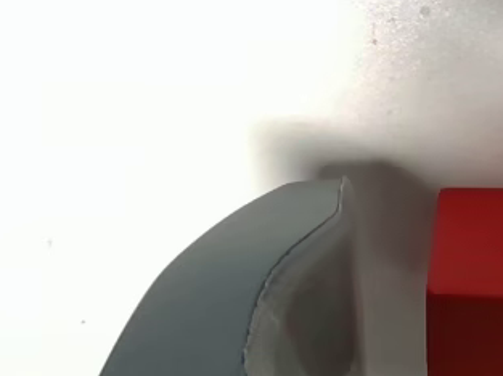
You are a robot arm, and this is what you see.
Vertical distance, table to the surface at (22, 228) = 0 mm
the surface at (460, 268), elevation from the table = 33 mm
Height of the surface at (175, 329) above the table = 70 mm
